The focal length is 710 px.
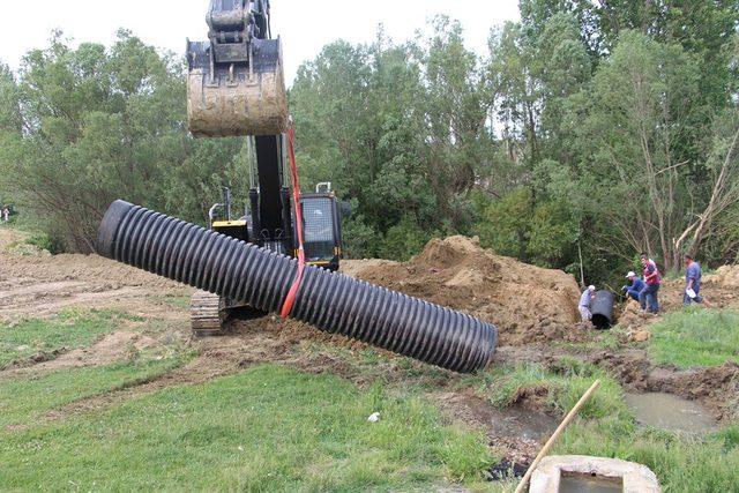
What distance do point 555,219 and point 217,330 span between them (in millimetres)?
19898

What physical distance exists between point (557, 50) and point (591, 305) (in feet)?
53.5

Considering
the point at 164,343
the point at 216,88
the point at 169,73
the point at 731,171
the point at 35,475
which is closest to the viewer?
the point at 35,475

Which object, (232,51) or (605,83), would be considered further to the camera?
(605,83)

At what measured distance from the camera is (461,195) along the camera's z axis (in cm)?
3419

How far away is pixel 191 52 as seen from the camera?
26.8 feet

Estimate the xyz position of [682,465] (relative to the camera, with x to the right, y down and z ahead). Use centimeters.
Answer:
(263, 184, 595)

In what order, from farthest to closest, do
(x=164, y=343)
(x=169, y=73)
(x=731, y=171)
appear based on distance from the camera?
(x=169, y=73)
(x=731, y=171)
(x=164, y=343)

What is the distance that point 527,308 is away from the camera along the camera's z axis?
13234 millimetres

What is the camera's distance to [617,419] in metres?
7.25

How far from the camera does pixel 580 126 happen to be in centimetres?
2617

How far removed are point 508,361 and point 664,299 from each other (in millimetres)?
7966

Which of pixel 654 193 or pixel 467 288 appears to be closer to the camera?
pixel 467 288

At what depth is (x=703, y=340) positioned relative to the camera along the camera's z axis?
10.6 metres

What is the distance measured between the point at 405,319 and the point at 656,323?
5.52 metres

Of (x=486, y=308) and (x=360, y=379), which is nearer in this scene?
(x=360, y=379)

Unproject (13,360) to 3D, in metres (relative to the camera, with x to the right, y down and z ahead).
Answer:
(-5.35, 1.72, 10.66)

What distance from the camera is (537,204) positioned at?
98.8 ft

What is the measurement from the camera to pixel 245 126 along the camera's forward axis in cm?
786

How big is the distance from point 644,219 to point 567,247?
394cm

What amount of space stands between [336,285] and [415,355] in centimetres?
131

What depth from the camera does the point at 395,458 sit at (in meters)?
6.48

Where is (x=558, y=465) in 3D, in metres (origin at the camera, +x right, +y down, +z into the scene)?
(1.50, 1.74, 5.64)
